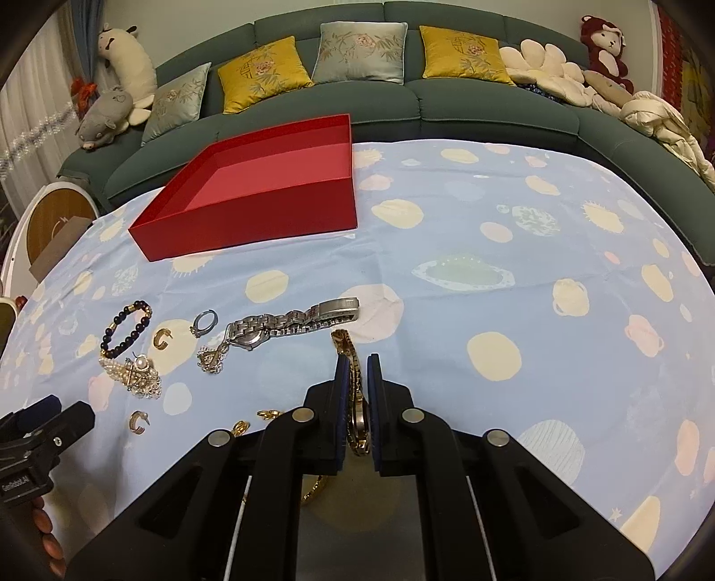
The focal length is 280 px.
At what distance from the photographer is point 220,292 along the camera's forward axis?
20.1 centimetres

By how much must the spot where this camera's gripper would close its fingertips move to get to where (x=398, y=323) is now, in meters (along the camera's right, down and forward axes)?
(0.024, -0.016, 0.036)

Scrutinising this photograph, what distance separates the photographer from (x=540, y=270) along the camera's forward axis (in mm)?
180

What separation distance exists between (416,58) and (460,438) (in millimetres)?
1445

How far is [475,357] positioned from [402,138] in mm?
873

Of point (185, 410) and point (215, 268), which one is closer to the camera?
point (185, 410)

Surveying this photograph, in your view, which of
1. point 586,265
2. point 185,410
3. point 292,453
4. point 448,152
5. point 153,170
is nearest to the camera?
point 292,453

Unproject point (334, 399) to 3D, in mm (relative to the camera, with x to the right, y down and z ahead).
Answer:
(-8, 37, 88)

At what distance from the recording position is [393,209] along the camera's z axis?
0.812ft

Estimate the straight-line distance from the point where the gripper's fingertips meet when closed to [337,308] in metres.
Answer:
0.054

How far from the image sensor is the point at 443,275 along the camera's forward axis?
18.7 cm

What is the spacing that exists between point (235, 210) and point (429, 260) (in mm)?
163

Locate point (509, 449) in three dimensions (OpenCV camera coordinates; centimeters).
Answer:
(4.1, 4.3, 5.7)

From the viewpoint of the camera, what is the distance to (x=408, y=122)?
0.768 metres

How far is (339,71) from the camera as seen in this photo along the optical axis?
3.066 feet

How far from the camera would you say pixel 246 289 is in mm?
200

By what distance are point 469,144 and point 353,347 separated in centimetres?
36.2

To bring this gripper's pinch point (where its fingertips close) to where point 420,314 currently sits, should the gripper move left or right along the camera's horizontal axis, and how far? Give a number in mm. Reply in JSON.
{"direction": "right", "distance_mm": 38}

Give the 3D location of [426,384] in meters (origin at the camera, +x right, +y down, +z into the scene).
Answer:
(0.037, 0.051, 0.139)

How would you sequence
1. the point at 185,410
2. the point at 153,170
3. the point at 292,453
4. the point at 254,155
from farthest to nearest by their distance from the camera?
the point at 153,170, the point at 254,155, the point at 185,410, the point at 292,453

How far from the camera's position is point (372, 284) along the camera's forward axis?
0.189 meters

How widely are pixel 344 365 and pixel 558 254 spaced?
203 millimetres

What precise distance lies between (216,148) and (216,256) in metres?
0.273

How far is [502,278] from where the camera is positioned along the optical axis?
18.0 centimetres

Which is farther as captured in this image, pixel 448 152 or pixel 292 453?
pixel 448 152

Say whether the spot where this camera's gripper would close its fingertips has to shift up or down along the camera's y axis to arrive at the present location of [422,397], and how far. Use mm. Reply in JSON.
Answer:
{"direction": "down", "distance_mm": 20}

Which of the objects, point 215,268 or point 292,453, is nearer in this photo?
point 292,453
